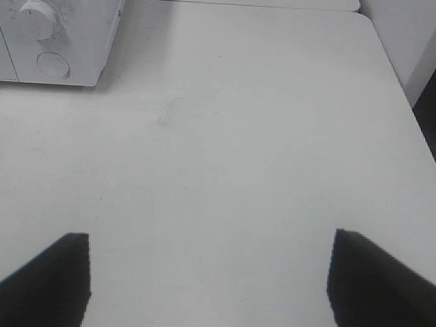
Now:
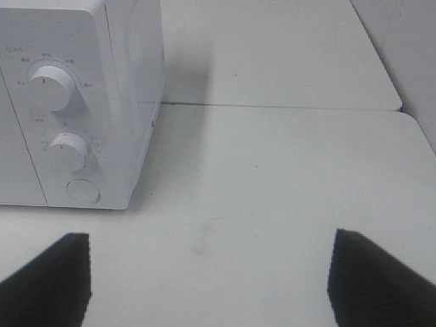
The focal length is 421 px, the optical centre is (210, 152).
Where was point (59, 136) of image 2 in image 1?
[27, 2]
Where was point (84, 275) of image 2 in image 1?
on the gripper
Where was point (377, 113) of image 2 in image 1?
[336, 13]
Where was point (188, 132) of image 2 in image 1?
[154, 24]
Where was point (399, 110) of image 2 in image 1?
[357, 11]
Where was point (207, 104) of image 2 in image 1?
[173, 0]
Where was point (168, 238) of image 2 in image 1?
[136, 113]
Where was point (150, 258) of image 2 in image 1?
[119, 128]
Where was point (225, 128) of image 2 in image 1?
[191, 21]
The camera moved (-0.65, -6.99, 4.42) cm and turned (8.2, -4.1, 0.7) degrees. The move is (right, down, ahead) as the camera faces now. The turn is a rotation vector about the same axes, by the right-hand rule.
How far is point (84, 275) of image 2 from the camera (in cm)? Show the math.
Same point in image 1: it moves with the camera, so can't triangulate
Estimated depth: about 11.4 cm
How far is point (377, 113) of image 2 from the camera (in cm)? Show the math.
Same point in image 1: (336, 13)
Lens distortion: small
Without the rotation = (336, 13) rotated by (-8.2, 4.1, -0.7) degrees = (363, 73)
Shift in y = 73 - 113 = -40 px
Pixels from centre = 73 - 152 = -79 px
Depth = (focal length * move down - pixels from centre * move ahead) / shift = (421 * (-6.99) - (-79) * 4.42) / (-40) = (-2942.79 - (-349.18)) / (-40) = -2593.61 / (-40) = 64.8 cm
